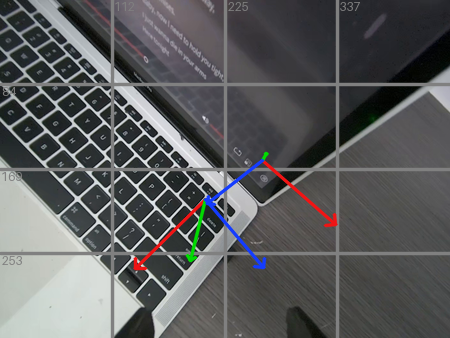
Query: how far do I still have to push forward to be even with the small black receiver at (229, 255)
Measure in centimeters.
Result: 8.1
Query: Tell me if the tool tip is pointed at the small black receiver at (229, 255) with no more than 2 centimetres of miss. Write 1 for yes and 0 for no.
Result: 0
